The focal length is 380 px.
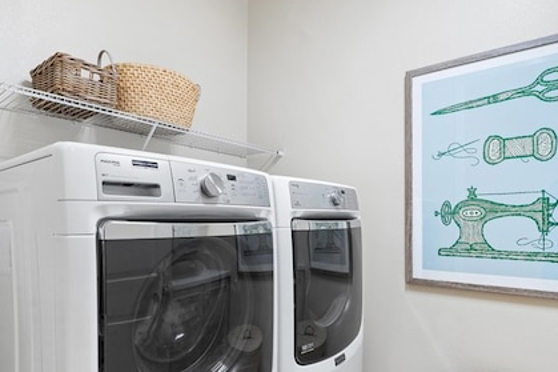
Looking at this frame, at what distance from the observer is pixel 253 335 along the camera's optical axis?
1082mm

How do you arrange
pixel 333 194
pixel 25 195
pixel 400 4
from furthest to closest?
pixel 400 4, pixel 333 194, pixel 25 195

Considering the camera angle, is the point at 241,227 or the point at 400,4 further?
the point at 400,4

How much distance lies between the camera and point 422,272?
1.79 meters

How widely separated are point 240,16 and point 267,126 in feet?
2.43

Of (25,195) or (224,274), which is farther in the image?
(224,274)

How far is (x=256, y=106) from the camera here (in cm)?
248

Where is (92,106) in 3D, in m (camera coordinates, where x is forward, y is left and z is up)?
(1.38, 0.67, 0.28)

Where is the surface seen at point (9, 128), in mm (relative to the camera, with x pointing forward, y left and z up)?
(1424, 1014, 212)

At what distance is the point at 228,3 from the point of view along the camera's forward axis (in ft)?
8.02

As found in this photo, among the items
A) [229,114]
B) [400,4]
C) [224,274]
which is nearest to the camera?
[224,274]

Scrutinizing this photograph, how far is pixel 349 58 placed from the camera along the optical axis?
2.12m

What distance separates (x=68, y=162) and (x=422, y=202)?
154cm

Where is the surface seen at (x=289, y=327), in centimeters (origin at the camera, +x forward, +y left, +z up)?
(124, -3, -47)

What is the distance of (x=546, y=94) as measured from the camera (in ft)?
5.18

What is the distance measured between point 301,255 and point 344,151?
91 centimetres

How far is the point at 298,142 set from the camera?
2272mm

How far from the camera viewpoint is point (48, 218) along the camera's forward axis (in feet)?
2.48

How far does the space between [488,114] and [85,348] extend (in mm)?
1732

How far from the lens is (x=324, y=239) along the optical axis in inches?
56.8

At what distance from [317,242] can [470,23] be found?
1227 mm

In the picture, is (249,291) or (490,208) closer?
(249,291)

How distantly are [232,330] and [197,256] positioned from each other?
0.25 metres
